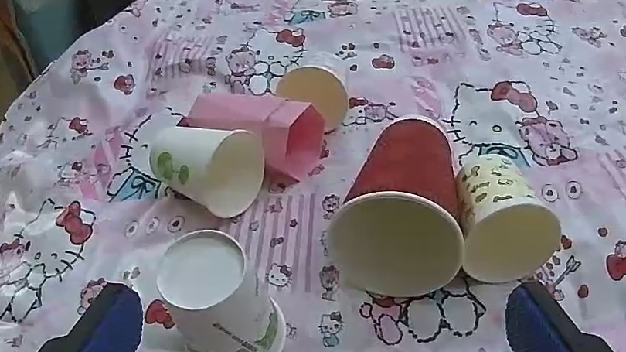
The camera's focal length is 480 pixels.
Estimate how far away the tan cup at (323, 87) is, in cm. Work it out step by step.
Actual span ~ 6.1 cm
Endpoints: (295, 67), (349, 105)
Span in the image = sqrt((349 - 295)**2 + (105 - 67)**2) = 66 px
Distance from the camera = focal length * actual span / span in the image = 480 * 6.1 / 66 = 44.4 cm
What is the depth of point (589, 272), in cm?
28.8
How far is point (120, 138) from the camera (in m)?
0.470
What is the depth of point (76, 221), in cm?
39.0
